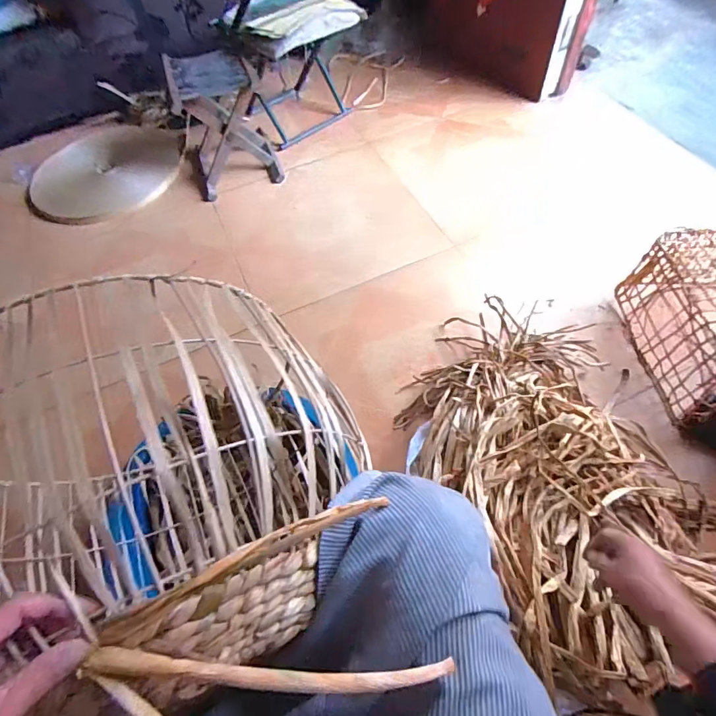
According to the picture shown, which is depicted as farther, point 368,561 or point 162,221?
point 162,221

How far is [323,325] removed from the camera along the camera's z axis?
110.4cm

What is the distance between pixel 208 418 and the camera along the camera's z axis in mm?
377

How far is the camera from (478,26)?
1.452 m

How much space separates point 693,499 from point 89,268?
1.455 m

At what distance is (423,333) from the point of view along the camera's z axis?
42.39 inches

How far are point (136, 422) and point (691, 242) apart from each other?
1.128 metres

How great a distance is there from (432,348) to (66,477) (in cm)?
83.9

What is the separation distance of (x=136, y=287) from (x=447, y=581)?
435 millimetres

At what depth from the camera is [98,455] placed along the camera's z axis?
1.106 ft

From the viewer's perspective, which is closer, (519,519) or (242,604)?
(242,604)

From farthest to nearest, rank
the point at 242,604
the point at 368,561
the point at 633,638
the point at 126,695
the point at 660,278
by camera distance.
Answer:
the point at 660,278, the point at 633,638, the point at 368,561, the point at 242,604, the point at 126,695

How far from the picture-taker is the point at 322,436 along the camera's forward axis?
45.0 cm

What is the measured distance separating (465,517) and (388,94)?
1.676 metres

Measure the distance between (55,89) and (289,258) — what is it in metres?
1.152

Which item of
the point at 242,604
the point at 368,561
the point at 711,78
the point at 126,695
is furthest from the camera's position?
the point at 711,78

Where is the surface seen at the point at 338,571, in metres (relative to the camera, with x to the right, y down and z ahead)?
(-0.018, 0.203, 0.403)

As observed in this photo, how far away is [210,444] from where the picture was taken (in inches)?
14.31

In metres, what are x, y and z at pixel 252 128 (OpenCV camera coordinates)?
(-0.371, -0.804, 1.488)

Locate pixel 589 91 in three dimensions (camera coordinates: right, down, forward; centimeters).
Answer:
(85.1, -97.7, 155.7)

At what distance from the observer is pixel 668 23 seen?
176.5cm

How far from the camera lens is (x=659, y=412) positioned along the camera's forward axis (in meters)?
0.937
